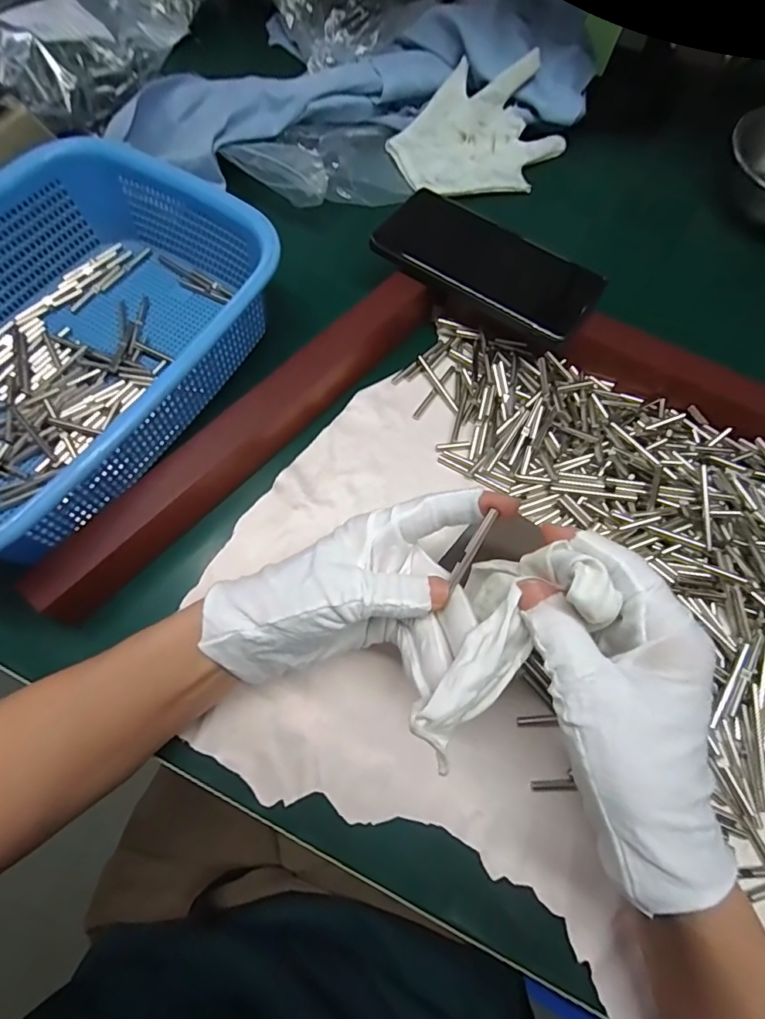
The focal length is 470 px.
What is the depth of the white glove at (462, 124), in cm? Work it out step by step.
Edge pixels: (385, 143), (566, 143)
Actual size ≈ 16.2 cm
Size in the image = 566 - 385 = 181 px
Depth = focal length × actual size / size in the image = 470 × 16.2 / 181 = 42.1 cm
